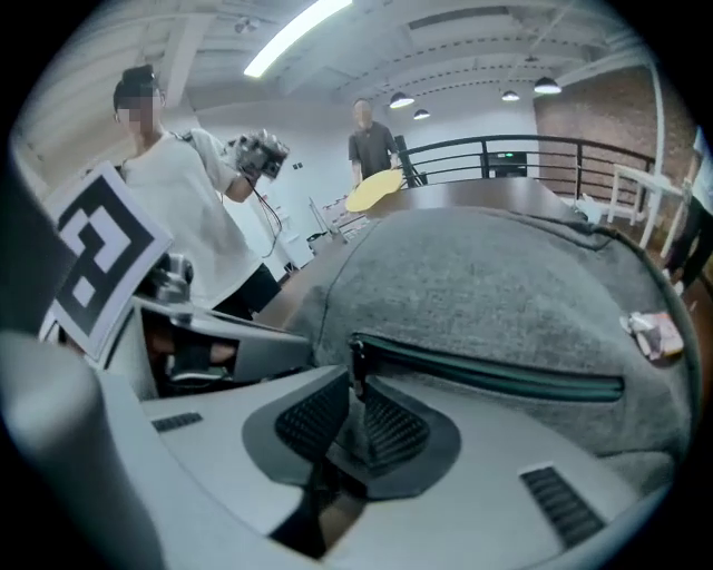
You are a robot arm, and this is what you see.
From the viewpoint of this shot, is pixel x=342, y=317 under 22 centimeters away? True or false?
True

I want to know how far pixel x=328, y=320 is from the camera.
The depth is 13.3 centimeters.

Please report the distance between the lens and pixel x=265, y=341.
Somewhere near 9.2 centimeters.

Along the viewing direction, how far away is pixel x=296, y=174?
Maybe 247.6 centimeters.

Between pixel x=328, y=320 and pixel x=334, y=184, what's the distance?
About 352.3 centimeters apart.

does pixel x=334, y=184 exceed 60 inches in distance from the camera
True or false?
True

